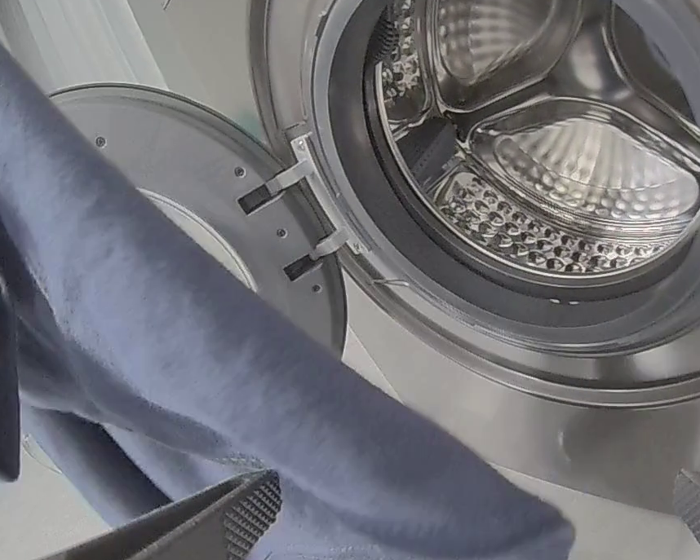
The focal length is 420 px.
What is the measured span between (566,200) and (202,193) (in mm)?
438

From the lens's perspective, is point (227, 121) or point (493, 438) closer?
point (227, 121)

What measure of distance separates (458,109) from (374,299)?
1.078 feet

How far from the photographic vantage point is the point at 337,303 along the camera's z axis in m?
0.454

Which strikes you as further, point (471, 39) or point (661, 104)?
point (471, 39)

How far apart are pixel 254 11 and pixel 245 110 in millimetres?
113

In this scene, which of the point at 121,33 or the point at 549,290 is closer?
the point at 549,290

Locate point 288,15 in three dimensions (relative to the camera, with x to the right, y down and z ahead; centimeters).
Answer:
(-5.8, -20.7, 30.9)

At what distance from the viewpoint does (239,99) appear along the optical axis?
16.30 inches

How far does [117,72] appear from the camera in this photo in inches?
56.88

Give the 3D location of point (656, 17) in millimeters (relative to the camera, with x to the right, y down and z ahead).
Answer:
(131, -121, 137)

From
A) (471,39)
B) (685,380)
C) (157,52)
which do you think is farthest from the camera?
(157,52)

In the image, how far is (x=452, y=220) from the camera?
45.0 centimetres

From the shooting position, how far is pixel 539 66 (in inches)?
18.09

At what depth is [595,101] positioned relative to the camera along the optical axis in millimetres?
437

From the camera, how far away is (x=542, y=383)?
372 millimetres

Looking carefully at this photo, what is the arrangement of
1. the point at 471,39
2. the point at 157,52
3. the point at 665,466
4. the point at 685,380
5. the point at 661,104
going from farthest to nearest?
1. the point at 157,52
2. the point at 471,39
3. the point at 661,104
4. the point at 665,466
5. the point at 685,380

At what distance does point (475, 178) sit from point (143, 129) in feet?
1.465

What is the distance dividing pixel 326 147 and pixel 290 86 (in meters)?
0.064

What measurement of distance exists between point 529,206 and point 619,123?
163 mm

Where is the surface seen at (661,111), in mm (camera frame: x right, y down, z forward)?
(352, -201, 381)

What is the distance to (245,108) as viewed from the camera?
41.8cm

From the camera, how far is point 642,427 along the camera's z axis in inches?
12.17
